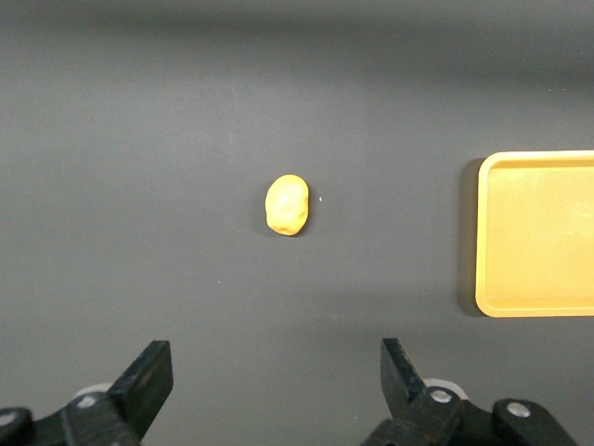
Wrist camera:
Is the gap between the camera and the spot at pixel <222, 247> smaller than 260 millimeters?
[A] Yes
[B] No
B
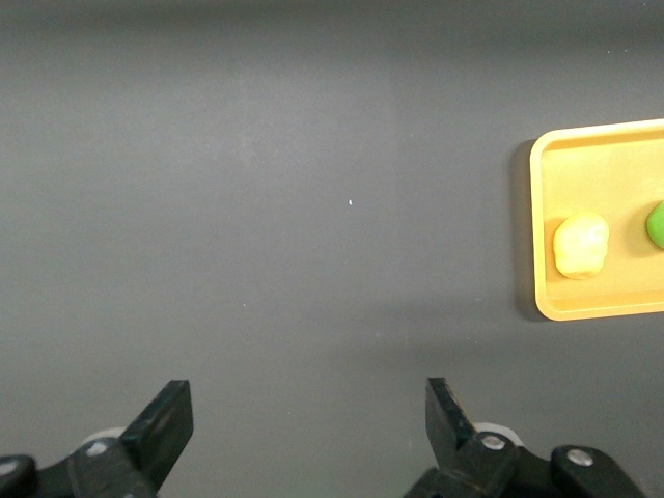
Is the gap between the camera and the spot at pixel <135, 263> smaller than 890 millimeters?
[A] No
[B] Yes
B
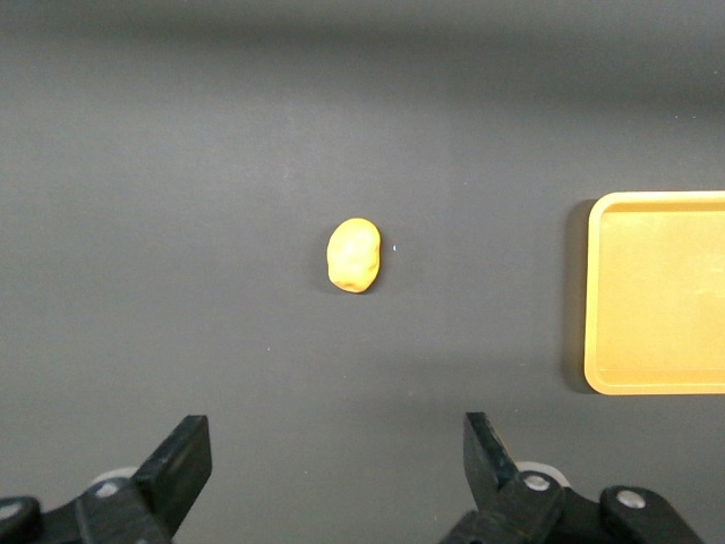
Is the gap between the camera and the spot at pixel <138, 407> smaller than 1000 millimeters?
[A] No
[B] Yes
B
